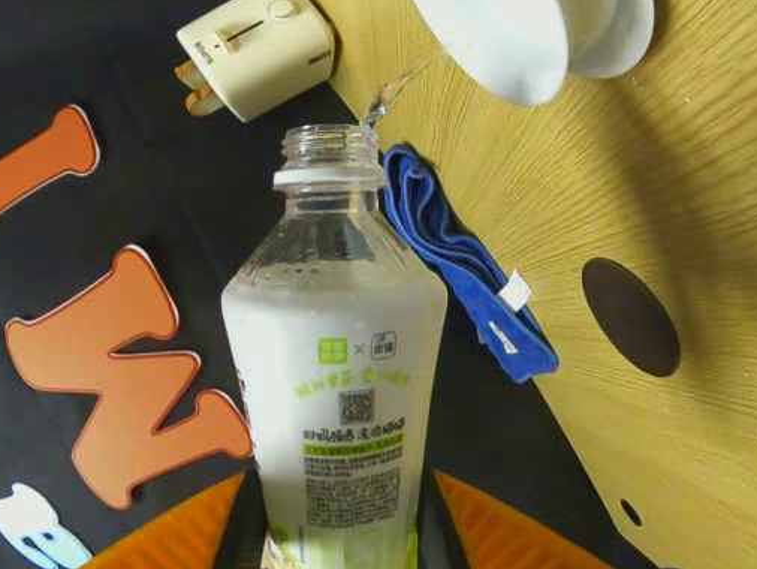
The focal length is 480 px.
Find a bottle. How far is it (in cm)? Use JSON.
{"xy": [331, 298], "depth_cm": 9.7}
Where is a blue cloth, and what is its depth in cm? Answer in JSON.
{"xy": [437, 223], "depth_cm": 50.3}
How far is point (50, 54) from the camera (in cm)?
60.7
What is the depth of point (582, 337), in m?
0.349
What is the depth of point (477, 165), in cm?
36.0
